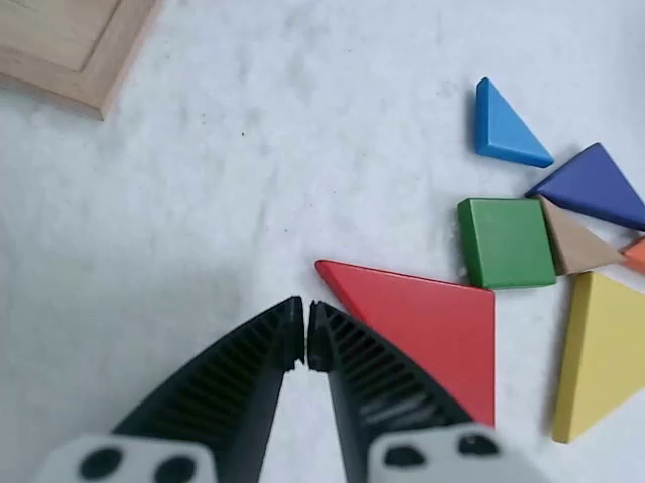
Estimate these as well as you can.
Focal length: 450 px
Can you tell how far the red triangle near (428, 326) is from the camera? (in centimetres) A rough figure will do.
16 cm, roughly.
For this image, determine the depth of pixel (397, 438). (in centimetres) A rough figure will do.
It's about 8 cm away.
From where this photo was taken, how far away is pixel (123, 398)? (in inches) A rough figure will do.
Close to 5 in.
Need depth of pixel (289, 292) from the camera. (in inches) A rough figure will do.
About 6 in from the camera.
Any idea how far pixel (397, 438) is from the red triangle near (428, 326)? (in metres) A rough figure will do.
They're about 0.09 m apart.
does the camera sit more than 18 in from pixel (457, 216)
No.
